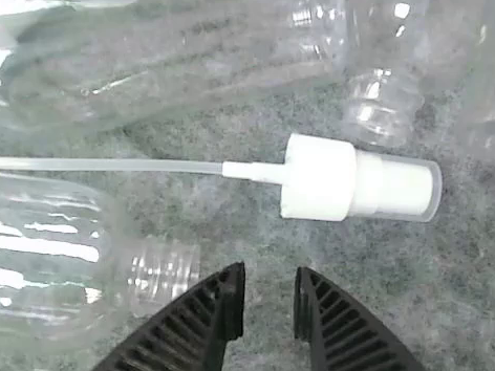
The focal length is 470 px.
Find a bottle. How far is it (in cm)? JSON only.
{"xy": [47, 261], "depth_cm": 13.6}
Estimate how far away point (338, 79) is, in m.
0.147
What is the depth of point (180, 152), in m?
0.142
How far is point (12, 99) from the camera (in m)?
0.142
